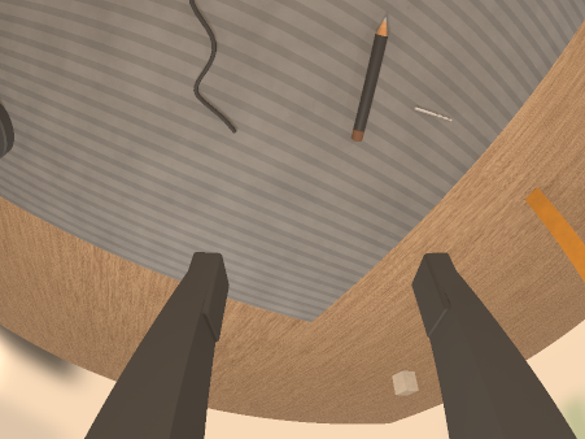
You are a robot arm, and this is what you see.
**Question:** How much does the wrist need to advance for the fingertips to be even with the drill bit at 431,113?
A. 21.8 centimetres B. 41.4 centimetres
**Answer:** A

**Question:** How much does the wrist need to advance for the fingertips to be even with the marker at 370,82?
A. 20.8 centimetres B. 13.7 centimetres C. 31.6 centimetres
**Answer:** A

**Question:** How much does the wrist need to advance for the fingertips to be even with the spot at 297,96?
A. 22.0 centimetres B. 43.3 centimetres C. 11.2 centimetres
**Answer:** A

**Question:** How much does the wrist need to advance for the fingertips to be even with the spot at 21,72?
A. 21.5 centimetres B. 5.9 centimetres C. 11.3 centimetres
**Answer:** A

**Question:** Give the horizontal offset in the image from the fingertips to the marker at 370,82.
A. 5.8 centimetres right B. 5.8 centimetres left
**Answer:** A

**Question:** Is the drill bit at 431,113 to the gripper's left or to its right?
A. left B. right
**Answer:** B

